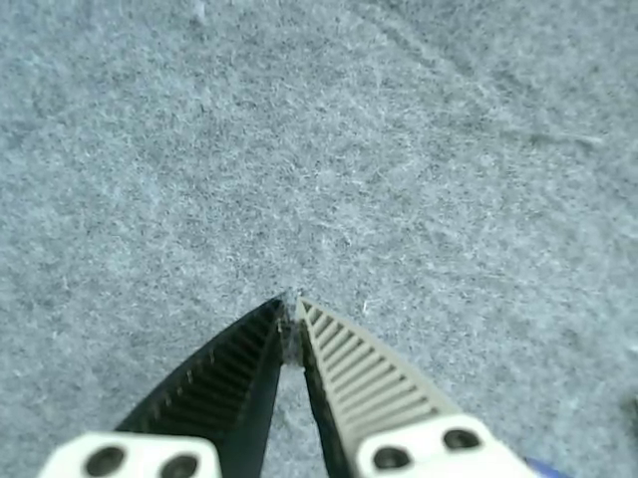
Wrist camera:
The surface at (446, 116) sits 14.1 centimeters from the camera.
The surface at (116, 307) sits 15.5 centimeters from the camera.
The surface at (439, 317) sits 15.4 centimeters from the camera.
The surface at (32, 154) sits 14.5 centimeters from the camera.
